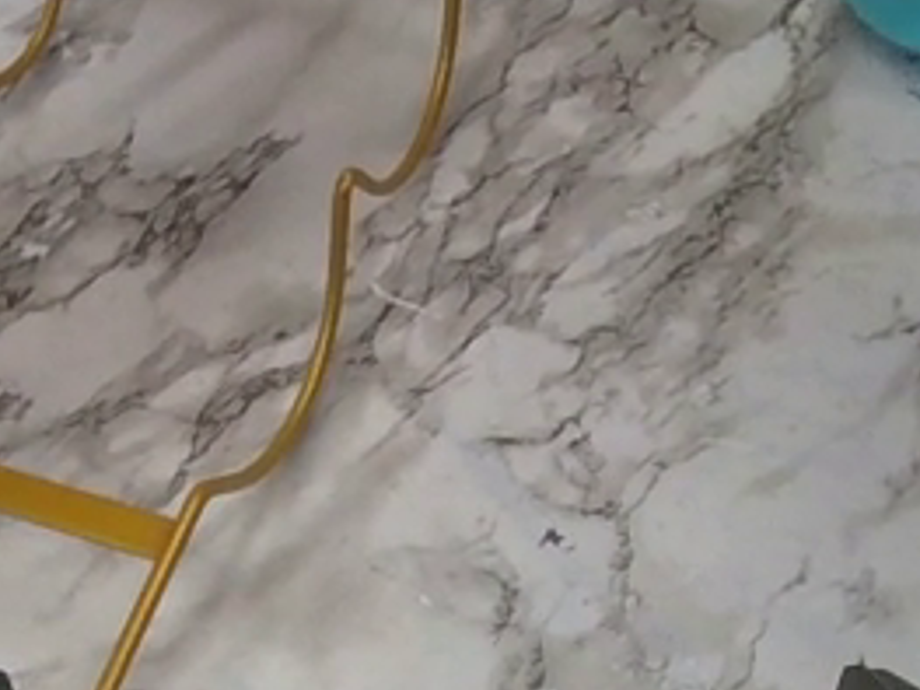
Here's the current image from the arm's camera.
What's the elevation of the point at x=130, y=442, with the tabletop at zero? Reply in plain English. Its height is 0.0 inches.
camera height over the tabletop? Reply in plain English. It's 13.2 inches up.
